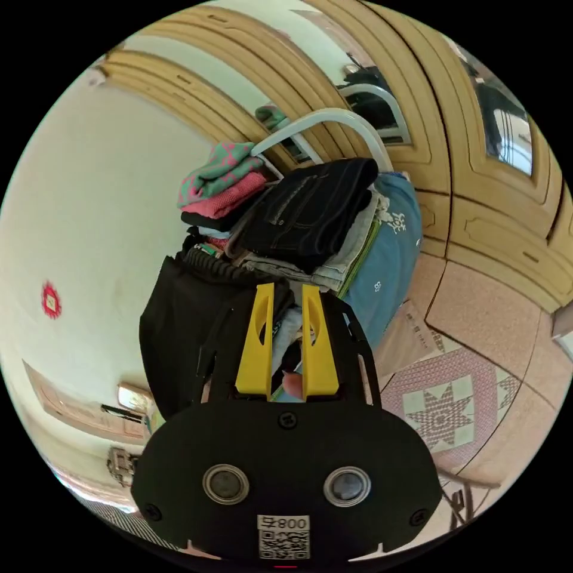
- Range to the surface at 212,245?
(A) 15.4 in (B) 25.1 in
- (B)
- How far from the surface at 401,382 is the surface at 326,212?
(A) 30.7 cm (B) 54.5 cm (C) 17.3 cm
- (B)
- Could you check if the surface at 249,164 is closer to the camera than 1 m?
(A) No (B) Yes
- (B)
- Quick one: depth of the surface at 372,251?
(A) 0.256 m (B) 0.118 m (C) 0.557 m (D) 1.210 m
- (A)
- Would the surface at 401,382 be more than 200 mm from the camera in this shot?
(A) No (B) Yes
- (B)
